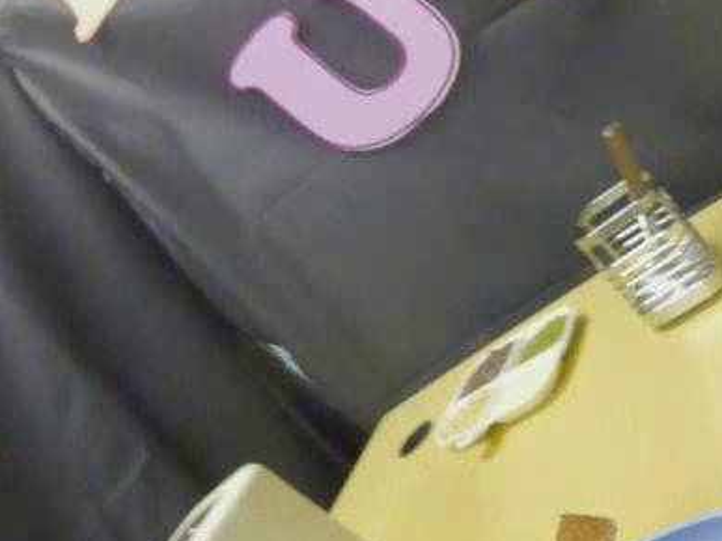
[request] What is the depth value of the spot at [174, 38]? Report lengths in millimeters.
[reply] ~968 millimeters.
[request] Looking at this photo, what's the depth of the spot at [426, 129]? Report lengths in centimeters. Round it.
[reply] ~84 centimeters.
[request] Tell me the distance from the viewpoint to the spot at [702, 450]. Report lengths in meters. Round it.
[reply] ~0.27 meters.
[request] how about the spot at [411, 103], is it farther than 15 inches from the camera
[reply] Yes.
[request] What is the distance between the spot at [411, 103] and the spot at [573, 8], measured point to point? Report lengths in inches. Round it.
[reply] ~10 inches.
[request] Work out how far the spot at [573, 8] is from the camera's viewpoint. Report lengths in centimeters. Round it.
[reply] ~69 centimeters.
